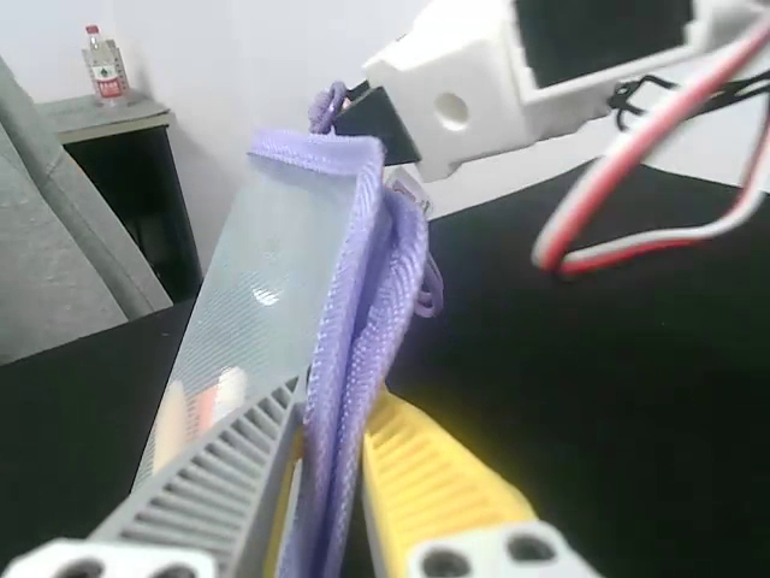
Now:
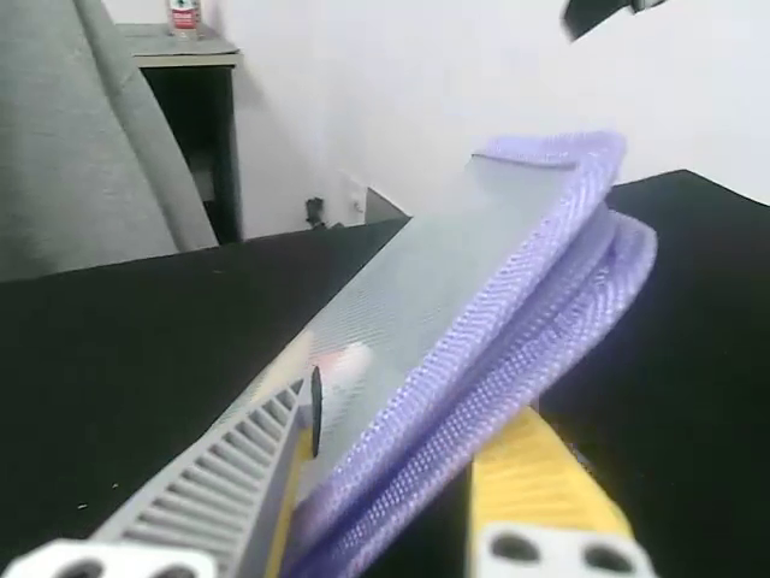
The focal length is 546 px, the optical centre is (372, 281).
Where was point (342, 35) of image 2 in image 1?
[268, 81]
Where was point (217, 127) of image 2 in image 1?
[160, 187]
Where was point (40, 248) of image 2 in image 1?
out of view
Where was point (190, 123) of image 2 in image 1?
[133, 188]
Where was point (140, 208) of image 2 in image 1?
[86, 289]
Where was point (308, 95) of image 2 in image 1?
[246, 142]
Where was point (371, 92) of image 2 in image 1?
[305, 131]
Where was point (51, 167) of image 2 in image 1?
out of view
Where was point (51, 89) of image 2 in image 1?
out of view
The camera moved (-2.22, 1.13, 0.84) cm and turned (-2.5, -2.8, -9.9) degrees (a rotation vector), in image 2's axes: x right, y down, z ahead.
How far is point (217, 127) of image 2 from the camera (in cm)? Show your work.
Same point in image 1: (160, 187)
Lens distortion: small
Without the rotation = (160, 187) rotated by (2.5, 2.8, 9.9) degrees = (209, 132)
Shift in x = 209 - 217 = -8 px, too small to triangulate
Depth ≈ 155.3 cm
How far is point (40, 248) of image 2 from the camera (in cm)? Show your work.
Same point in image 1: out of view, so can't triangulate
Depth ≈ 58.1 cm
